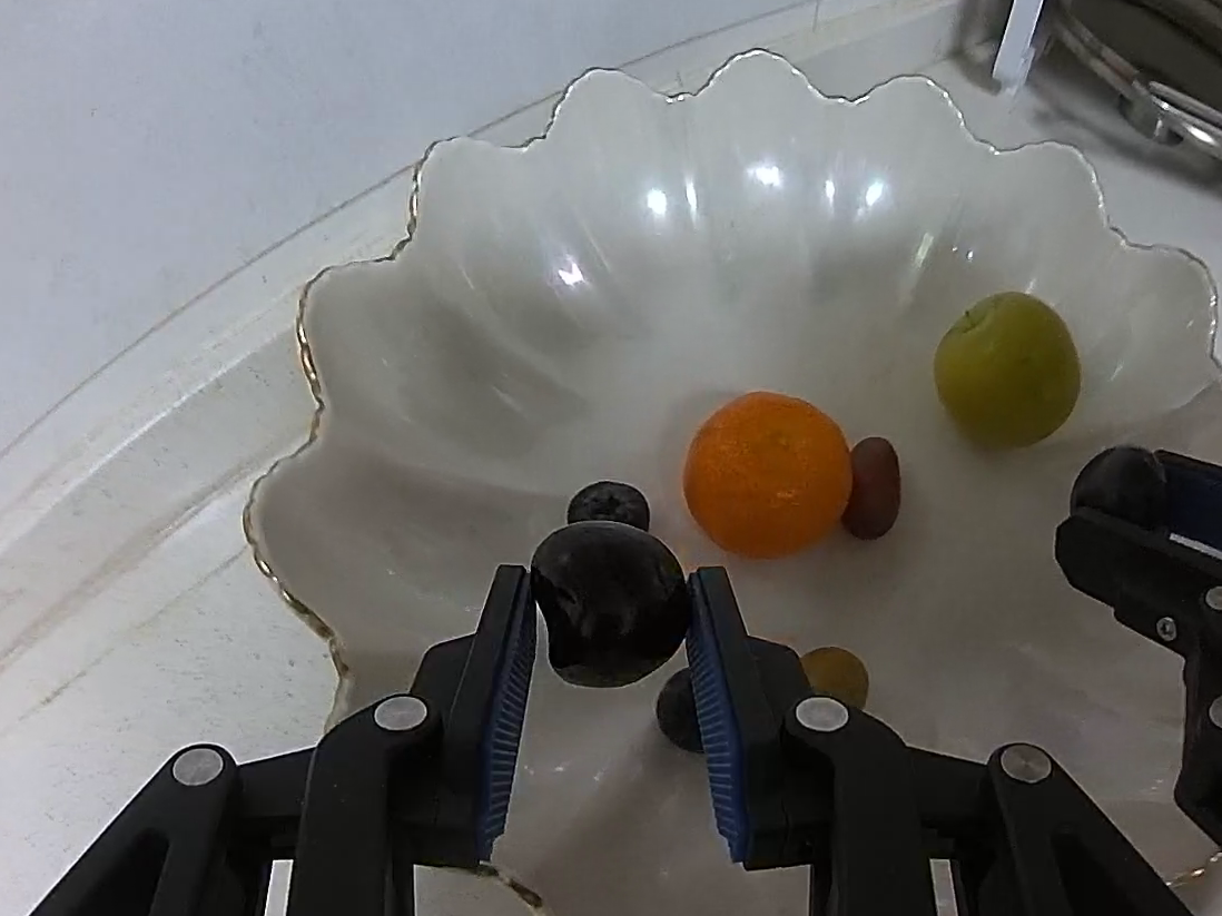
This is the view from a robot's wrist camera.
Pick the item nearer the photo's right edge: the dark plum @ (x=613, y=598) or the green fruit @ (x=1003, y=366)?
the green fruit
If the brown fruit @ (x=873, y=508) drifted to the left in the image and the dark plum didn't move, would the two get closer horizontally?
yes
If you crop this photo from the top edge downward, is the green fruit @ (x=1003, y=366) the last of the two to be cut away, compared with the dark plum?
no
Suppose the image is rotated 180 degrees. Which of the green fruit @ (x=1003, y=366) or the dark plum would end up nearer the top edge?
the dark plum
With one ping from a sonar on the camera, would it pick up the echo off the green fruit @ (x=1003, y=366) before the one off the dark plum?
no
